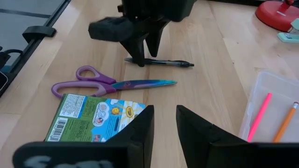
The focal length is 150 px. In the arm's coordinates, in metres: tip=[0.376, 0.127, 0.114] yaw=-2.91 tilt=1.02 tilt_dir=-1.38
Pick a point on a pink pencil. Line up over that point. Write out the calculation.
Pink pencil: at (259, 116)
Going straight down, the gripper lands at: (151, 153)
Gap right in the image ≈ 0.187 m
Gap up in the image ≈ 0.063 m
Image right, in the arm's axes = (cos(yaw), sin(yaw)) = (cos(-2.91), sin(-2.91)) = (-0.973, -0.230)
Image up, in the arm's axes = (-sin(yaw), cos(yaw)) = (0.230, -0.973)
Move = gap right × image right + gap up × image up = 0.187 × (-0.973, -0.230) + 0.063 × (0.230, -0.973) = (-0.167, -0.104) m
New position = tip + move = (0.376, 0.127) + (-0.167, -0.104) = (0.209, 0.023) m
Distance to move = √((-0.167)² + (-0.104)²) = 0.197 m
Lined up before the move (within 0.02 m)? 0.197 ≥ 0.02, so no
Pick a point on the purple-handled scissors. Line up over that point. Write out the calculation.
Purple-handled scissors: at (101, 84)
Going straight down, the gripper lands at: (151, 153)
Gap right in the image ≈ -0.086 m
Gap up in the image ≈ 0.103 m
Image right, in the arm's axes = (cos(yaw), sin(yaw)) = (cos(-2.91), sin(-2.91)) = (-0.973, -0.230)
Image up, in the arm's axes = (-sin(yaw), cos(yaw)) = (0.230, -0.973)
Move = gap right × image right + gap up × image up = -0.086 × (-0.973, -0.230) + 0.103 × (0.230, -0.973) = (0.107, -0.080) m
New position = tip + move = (0.376, 0.127) + (0.107, -0.080) = (0.483, 0.047) m
Distance to move = √(0.107² + (-0.080)²) = 0.134 m
Lined up before the move (within 0.02 m)? 0.134 ≥ 0.02, so no
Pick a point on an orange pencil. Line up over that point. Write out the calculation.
Orange pencil: at (285, 122)
Going straight down, the gripper lands at: (151, 153)
Gap right in the image ≈ 0.231 m
Gap up in the image ≈ 0.055 m
Image right, in the arm's axes = (cos(yaw), sin(yaw)) = (cos(-2.91), sin(-2.91)) = (-0.973, -0.230)
Image up, in the arm's axes = (-sin(yaw), cos(yaw)) = (0.230, -0.973)
Move = gap right × image right + gap up × image up = 0.231 × (-0.973, -0.230) + 0.055 × (0.230, -0.973) = (-0.212, -0.107) m
New position = tip + move = (0.376, 0.127) + (-0.212, -0.107) = (0.164, 0.020) m
Distance to move = √((-0.212)² + (-0.107)²) = 0.237 m
Lined up before the move (within 0.02 m)? 0.237 ≥ 0.02, so no
